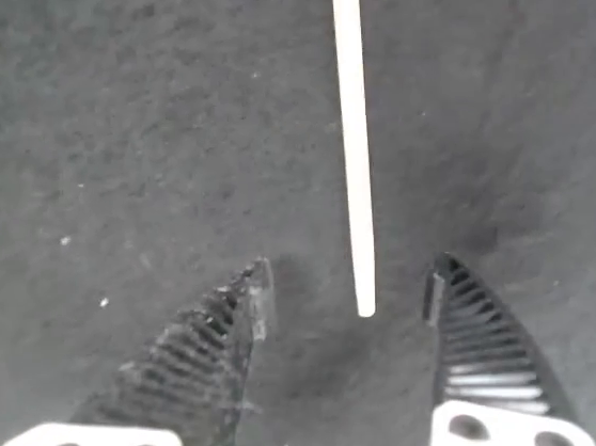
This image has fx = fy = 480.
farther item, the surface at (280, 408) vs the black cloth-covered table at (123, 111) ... The surface at (280, 408)
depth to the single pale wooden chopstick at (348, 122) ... 0.123 m
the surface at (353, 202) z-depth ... 0.133 m
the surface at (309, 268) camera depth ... 0.140 m
